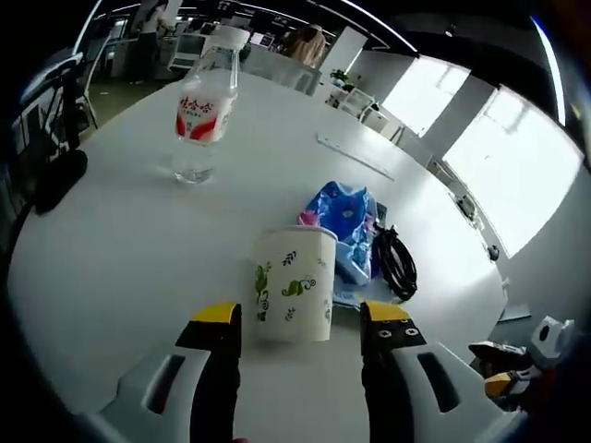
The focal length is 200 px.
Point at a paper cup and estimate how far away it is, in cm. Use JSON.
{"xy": [294, 256], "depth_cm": 13.0}
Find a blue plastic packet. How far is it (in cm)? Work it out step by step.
Position in the image: (343, 209)
Opposite edges: (320, 191), (371, 255)
Span in pixels = sqrt((371 - 320)^2 + (255 - 191)^2) = 82 px
Real span: about 11.0 cm
Depth = focal length * real span / span in pixels = 200 * 11.0 / 82 = 26.8 cm
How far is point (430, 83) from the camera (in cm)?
236.1
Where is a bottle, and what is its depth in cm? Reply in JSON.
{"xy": [210, 85], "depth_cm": 12.2}
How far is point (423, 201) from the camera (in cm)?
59.4
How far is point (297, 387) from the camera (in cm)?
11.8
